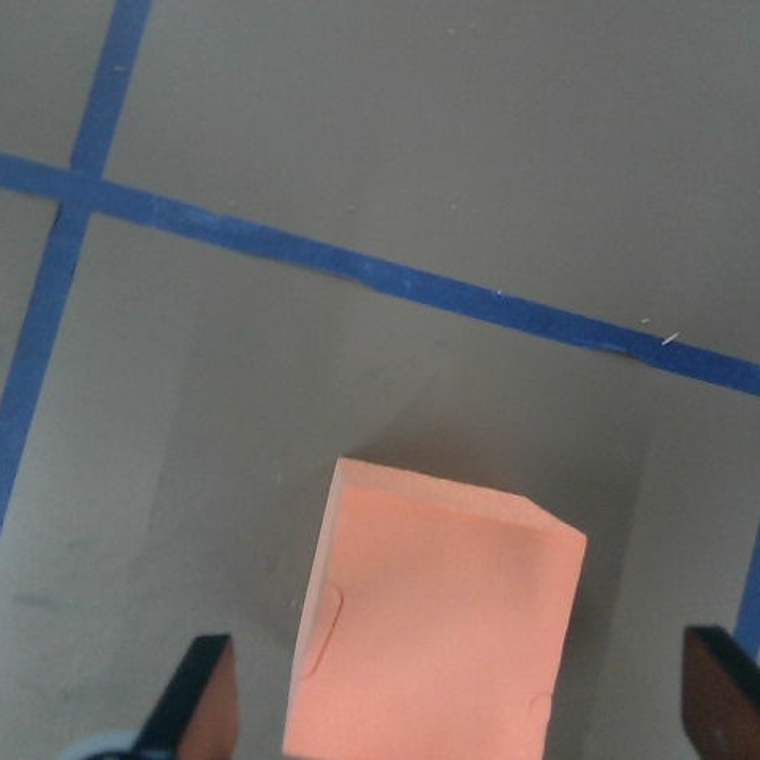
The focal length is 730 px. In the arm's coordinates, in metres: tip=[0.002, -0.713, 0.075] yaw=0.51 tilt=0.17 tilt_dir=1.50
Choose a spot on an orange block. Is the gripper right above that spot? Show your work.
Orange block: at (444, 585)
Going straight down, the gripper lands at: (449, 640)
Gap right in the image ≈ -0.001 m
Gap up in the image ≈ 0.013 m
Image right, in the arm's axes = (cos(yaw), sin(yaw)) = (cos(0.51), sin(0.51)) = (0.873, 0.488)
Image up, in the arm's axes = (-sin(yaw), cos(yaw)) = (-0.488, 0.873)
Move = gap right × image right + gap up × image up = -0.001 × (0.873, 0.488) + 0.013 × (-0.488, 0.873) = (-0.007, 0.011) m
New position = tip + move = (0.002, -0.713) + (-0.007, 0.011) = (-0.005, -0.702) m
Distance to move = √((-0.007)² + 0.011²) = 0.013 m
Lined up (within 0.02 m)? 0.013 < 0.02, so yes
